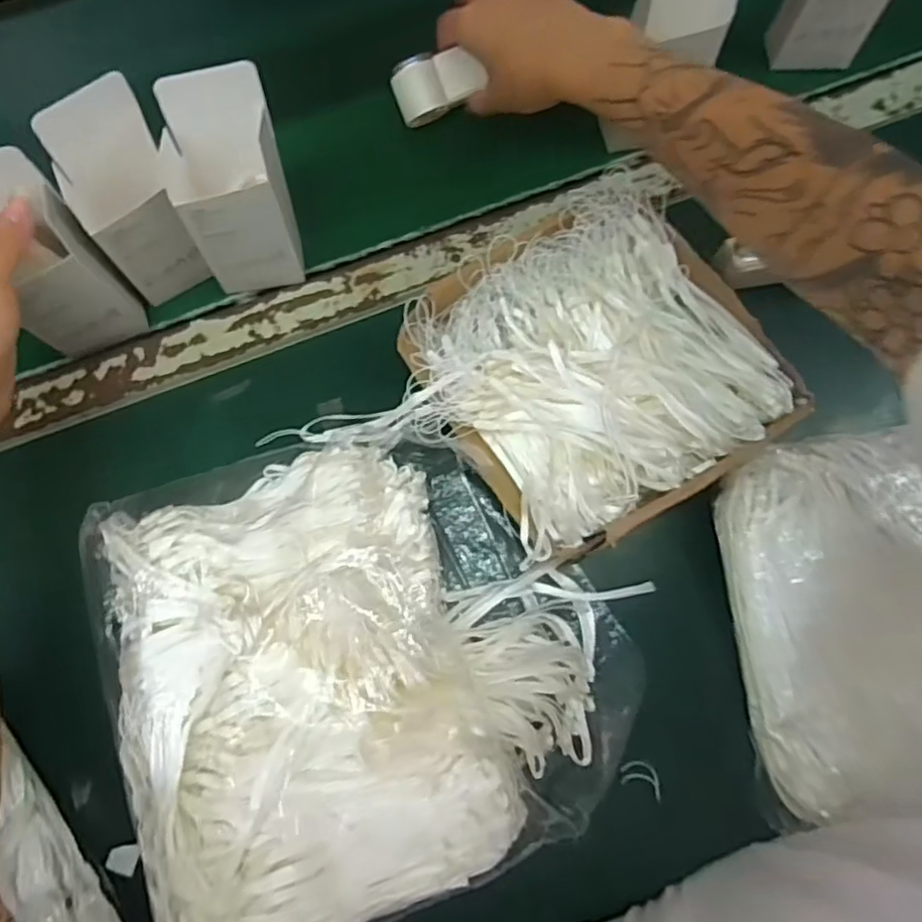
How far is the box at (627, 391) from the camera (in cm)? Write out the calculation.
Opposite edges: (467, 459), (717, 275)
Real size ≈ 20.4 cm
Size in pixels = √((717 − 467)² + (459 − 275)²) = 310 px
Focal length ≈ 650 px
Depth = focal length × real size ÷ size in pixels = 650 × 20.4 ÷ 310 = 42.8 cm
